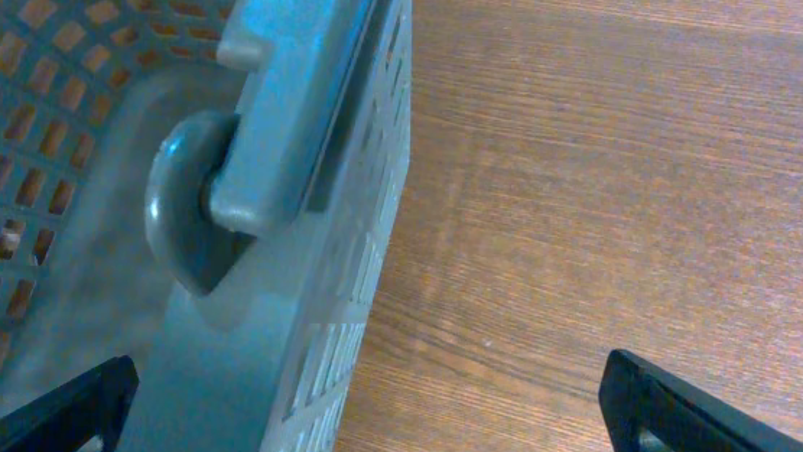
Find how much the grey basket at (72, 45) is above or below the end effector axis, per the wrist camera. -> up by 3.6cm
Tell me the sideways distance I'd have to cover to line up with the grey basket. -> left by 21.0cm
Looking at this photo, what's the depth of the grey basket? -> 32.2cm
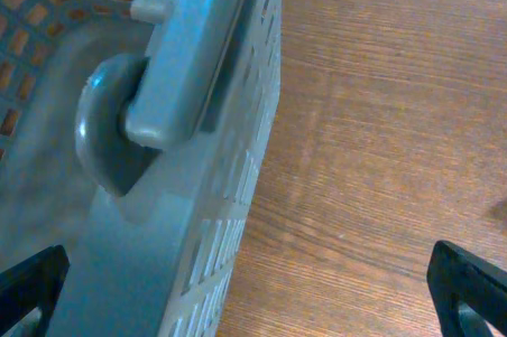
Find how much the grey basket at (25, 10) is above or below the end effector axis, per the wrist camera. -> up by 3.1cm
Tell me the sideways distance I'd have to cover to line up with the grey basket. -> left by 20.4cm
Looking at this photo, what's the depth of the grey basket? -> 32.3cm
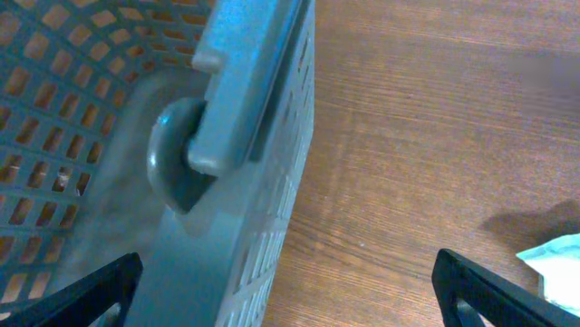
Find how much the grey basket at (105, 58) is above or below the end effector axis, per the wrist camera. -> up by 3.6cm
Tell me the sideways distance I'd have to cover to line up with the grey basket. -> left by 20.2cm
Looking at this photo, what's the depth of the grey basket? -> 31.6cm
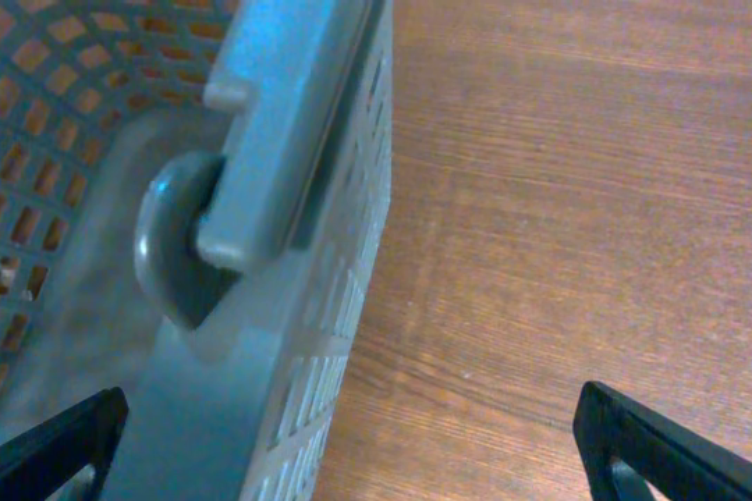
Tell me the sideways distance I'd have to cover to line up with the grey basket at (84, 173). -> left by 21.0cm
Looking at this photo, what's the depth of the grey basket? -> 34.5cm
